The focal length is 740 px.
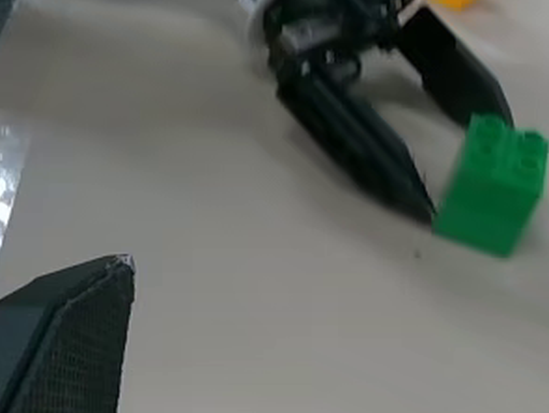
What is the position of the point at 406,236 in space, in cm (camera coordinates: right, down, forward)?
(4.8, 1.1, 26.5)

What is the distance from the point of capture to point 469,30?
1.220ft

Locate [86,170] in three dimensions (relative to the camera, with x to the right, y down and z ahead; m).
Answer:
(-0.068, -0.013, 0.271)

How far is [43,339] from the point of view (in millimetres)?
74

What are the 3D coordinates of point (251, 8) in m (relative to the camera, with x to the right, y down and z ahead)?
(-0.009, -0.076, 0.283)

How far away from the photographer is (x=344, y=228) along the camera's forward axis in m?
0.264

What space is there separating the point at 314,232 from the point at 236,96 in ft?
0.261

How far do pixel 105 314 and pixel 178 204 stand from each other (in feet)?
0.565

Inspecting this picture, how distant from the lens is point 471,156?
0.251 meters

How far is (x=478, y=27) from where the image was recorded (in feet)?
1.233

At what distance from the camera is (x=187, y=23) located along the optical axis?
0.342 metres

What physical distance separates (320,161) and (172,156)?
0.056 m

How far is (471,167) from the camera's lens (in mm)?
247

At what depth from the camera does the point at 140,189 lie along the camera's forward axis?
0.876 ft

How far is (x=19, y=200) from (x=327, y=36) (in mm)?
125

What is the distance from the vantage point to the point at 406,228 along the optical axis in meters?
0.268

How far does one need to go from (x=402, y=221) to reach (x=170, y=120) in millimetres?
99

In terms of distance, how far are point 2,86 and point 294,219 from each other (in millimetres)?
132
